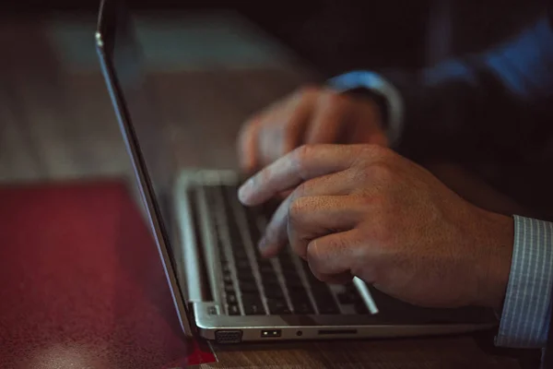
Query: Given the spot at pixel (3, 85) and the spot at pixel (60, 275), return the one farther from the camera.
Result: The spot at pixel (3, 85)
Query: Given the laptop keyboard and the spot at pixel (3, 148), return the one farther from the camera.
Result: The spot at pixel (3, 148)
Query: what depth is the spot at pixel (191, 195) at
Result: 89.7 cm
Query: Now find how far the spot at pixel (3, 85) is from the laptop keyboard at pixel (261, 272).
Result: 48.5 cm
